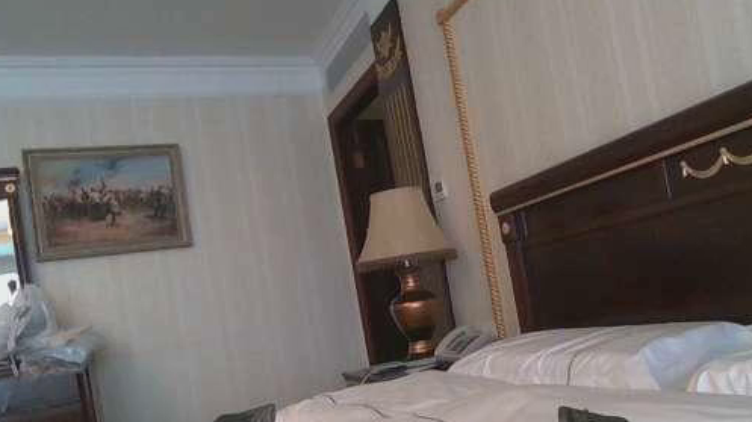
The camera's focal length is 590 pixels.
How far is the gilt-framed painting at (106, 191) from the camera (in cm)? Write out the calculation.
Physical size ≈ 61.1 cm
Opposite edges: (102, 147), (113, 253)
Size in pixels = √((113 − 102)² + (253 − 147)²) = 107 px
Depth = focal length × physical size / size in pixels = 590 × 61.1 / 107 = 336.9 cm
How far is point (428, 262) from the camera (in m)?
2.729
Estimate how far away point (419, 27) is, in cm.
262.8
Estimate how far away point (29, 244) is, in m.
3.135
